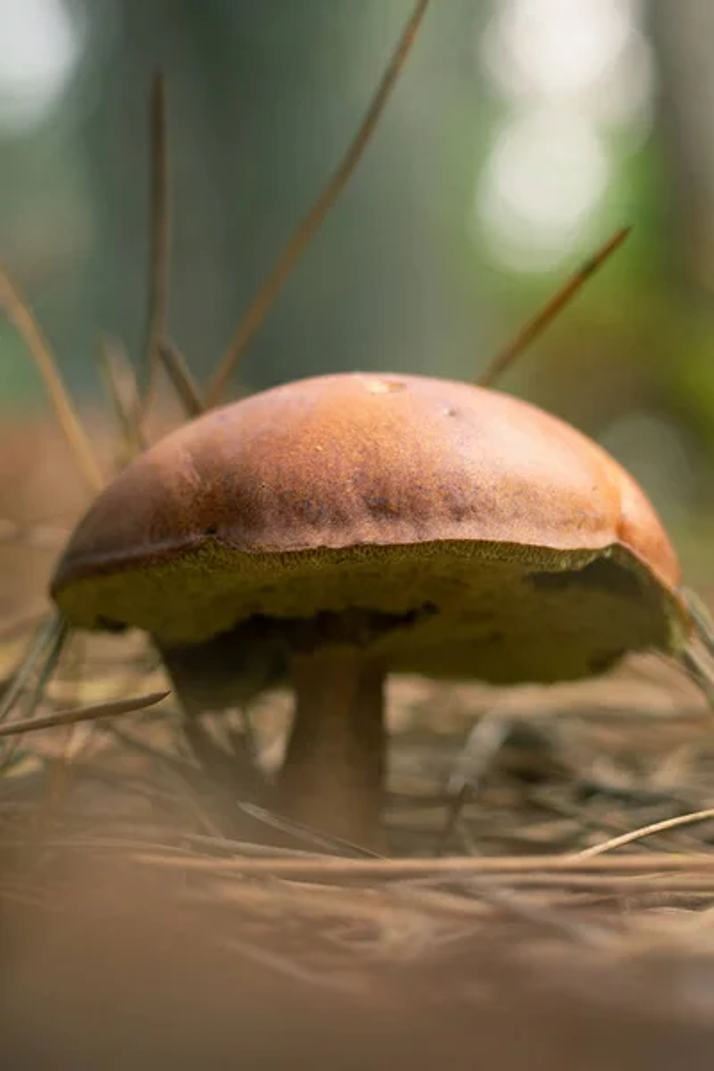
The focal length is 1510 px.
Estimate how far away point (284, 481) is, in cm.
16.8
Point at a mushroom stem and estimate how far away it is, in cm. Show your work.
Location: (336, 747)
Edge pixels: (336, 648), (338, 836)
Apparent size = √((338 − 336)² + (836 − 648)²) = 188 px
Actual size ≈ 2.5 cm
Depth = focal length × actual size / apparent size = 1510 × 2.5 / 188 = 20.1 cm
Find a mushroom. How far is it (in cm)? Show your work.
Location: (373, 561)
Edge pixels: (52, 582), (673, 550)
Apparent size = √((673 − 52)² + (582 − 550)²) = 622 px
Actual size ≈ 7.5 cm
Depth = focal length × actual size / apparent size = 1510 × 7.5 / 622 = 18.2 cm
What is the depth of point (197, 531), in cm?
17.0
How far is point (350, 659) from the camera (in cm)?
20.7
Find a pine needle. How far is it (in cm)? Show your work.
Location: (550, 311)
Edge pixels: (479, 386), (629, 227)
Apparent size = √((629 − 479)² + (386 − 227)²) = 219 px
Actual size ≈ 3.2 cm
Depth = focal length × actual size / apparent size = 1510 × 3.2 / 219 = 22.1 cm
